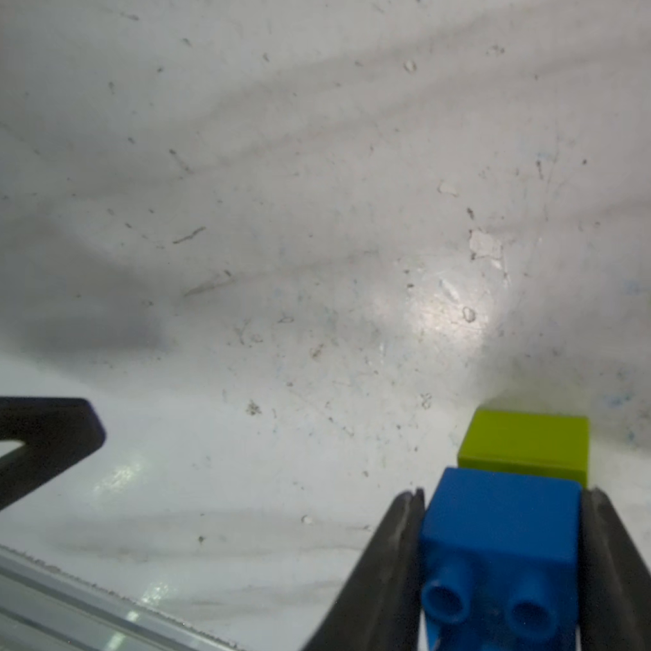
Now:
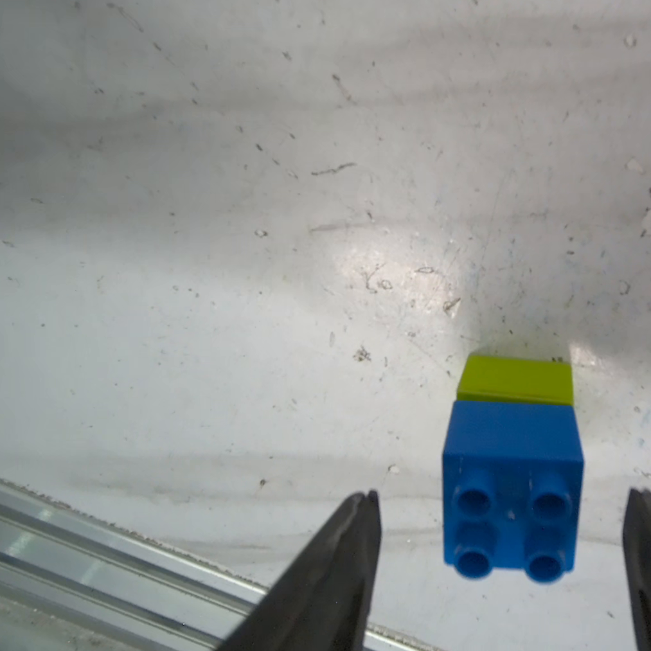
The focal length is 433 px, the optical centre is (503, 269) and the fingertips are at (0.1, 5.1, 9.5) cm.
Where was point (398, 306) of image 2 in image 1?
[271, 357]
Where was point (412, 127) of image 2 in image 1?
[243, 186]
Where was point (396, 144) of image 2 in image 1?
[233, 203]
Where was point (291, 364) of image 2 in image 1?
[197, 423]
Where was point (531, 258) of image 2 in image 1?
[375, 295]
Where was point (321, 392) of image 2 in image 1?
[228, 448]
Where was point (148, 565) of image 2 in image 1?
[130, 624]
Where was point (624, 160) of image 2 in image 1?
[436, 184]
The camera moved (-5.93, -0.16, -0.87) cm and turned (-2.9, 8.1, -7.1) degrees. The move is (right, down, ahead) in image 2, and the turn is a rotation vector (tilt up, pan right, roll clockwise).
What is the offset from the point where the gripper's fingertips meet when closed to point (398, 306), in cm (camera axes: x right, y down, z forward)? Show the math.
Same point in image 1: (271, 357)
Lens distortion: small
With the camera's turn undone = (271, 357) rotated by (2.9, -8.1, 7.1) degrees = (179, 306)
Shift in x = 179 − 398 = -219 px
Pixels from centre = 179 − 503 = -324 px
Depth = (focal length × move right − pixels from centre × move ahead) ÷ shift = (433 × (-5.93) − (-324) × (-0.87)) ÷ (-219) = (-2567.69 − 281.88) ÷ (-219) = -2849.57 ÷ (-219) = 13.0 cm
Right of the camera = (x − centre x) × depth ÷ focal length = (398 − 503) × 13.0 ÷ 433 = -3.2 cm
Down from the camera = (y − centre y) × depth ÷ focal length = (306 − 269) × 13.0 ÷ 433 = 1.1 cm
From the fingertips = (right, down, depth) − fingertips = (-3.2, 1.1, 13.0) − (0.1, 5.1, 9.5) = (-3.3, -4.0, 3.5) cm
Between the fingers? no
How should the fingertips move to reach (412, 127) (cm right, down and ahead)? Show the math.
Same point in image 1: (243, 186)
Lens distortion: small
With the camera's turn undone = (243, 186) rotated by (2.9, -8.1, 7.1) degrees = (163, 114)
Shift in x = 163 − 412 = -249 px
Pixels from centre = 163 − 503 = -340 px
Depth = (focal length × move right − pixels from centre × move ahead) ÷ shift = (433 × (-5.93) − (-340) × (-0.87)) ÷ (-249) = (-2567.69 − 295.8) ÷ (-249) = -2863.49 ÷ (-249) = 11.5 cm
Right of the camera ≈ -2.4 cm
Down from the camera ≈ -3.5 cm
From the fingertips = (right, down, depth) − fingertips = (-2.4, -3.5, 11.5) − (0.1, 5.1, 9.5) = (-2.5, -8.6, 2.0) cm
Between the fingers? no
